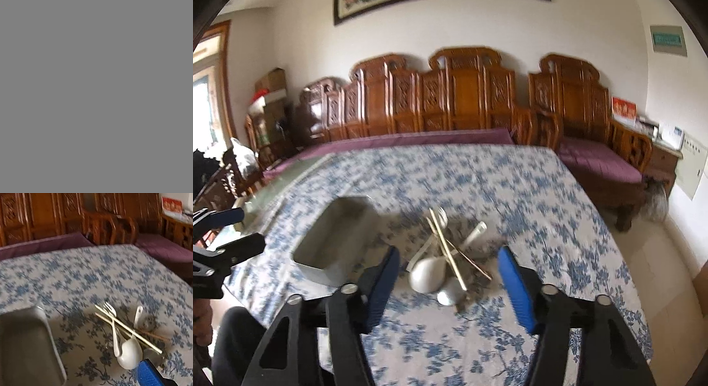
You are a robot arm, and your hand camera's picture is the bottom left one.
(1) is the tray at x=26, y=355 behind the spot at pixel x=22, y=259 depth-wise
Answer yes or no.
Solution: No
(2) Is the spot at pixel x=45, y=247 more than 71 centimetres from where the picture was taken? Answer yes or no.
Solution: Yes
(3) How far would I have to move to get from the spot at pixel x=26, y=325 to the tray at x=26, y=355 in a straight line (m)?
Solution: 0.080 metres
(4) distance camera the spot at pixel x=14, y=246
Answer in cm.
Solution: 117.9 centimetres
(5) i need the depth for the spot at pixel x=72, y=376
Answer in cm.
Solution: 29.3 centimetres
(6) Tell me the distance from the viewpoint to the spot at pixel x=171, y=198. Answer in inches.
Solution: 63.0 inches
